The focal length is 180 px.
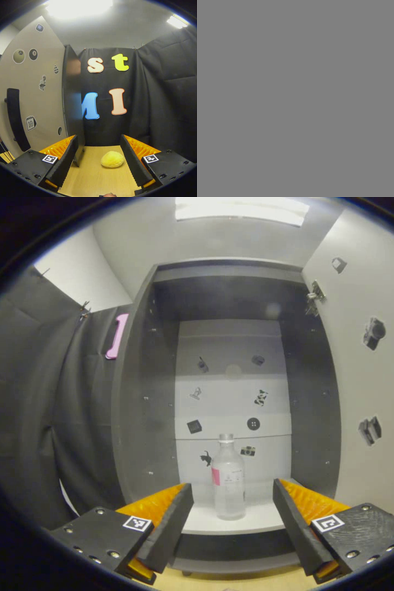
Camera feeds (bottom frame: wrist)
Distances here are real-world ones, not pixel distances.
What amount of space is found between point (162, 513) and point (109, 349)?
0.784ft

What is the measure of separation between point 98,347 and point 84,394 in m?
0.082

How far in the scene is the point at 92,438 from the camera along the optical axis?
200mm

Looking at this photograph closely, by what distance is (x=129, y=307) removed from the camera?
24.9 cm

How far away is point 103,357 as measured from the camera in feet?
0.739

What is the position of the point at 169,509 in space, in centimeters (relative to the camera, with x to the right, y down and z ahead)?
(-2.1, 7.8, 8.4)

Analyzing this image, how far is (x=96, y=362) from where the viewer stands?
22.4cm

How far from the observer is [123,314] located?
0.805ft

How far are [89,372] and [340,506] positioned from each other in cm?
31.0

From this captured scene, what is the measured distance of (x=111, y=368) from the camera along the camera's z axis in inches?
8.82

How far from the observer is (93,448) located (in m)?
0.198

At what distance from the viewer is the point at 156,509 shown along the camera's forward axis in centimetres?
8.3

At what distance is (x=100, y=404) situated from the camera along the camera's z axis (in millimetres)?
213

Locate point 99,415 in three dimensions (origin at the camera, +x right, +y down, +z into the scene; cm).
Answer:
(-13.4, 3.1, 20.9)

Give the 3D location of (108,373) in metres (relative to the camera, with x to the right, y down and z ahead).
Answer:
(-0.124, -0.031, 0.222)
